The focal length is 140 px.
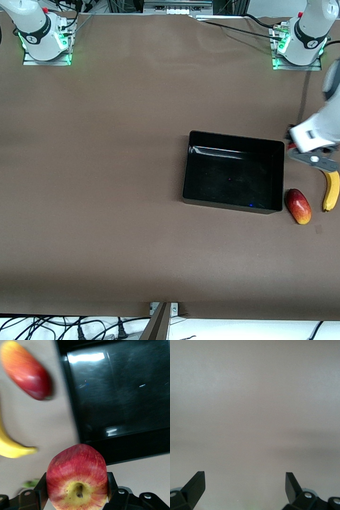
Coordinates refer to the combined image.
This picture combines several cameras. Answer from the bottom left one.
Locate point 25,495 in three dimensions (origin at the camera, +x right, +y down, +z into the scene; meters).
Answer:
(-0.048, 0.056, 0.109)

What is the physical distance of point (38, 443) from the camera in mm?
352

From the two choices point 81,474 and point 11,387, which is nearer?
point 81,474

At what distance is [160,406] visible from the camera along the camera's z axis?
323 millimetres

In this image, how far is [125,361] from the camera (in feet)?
0.97

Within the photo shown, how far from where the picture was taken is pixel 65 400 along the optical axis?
0.32 meters

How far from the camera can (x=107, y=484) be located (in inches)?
5.33

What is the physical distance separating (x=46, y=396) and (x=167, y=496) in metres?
0.44

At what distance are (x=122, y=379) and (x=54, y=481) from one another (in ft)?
0.85

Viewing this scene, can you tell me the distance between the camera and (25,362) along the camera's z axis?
25.2cm

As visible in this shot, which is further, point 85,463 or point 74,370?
point 74,370

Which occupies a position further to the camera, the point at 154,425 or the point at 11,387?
the point at 154,425

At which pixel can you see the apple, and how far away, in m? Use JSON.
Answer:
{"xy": [77, 479], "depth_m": 0.129}

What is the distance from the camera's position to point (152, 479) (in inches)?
15.20

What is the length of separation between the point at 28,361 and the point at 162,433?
0.32 meters

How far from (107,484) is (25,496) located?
76 mm

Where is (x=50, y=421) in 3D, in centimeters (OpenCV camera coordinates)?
(-8.4, -0.8, 33.5)

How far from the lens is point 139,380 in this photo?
12.04 inches
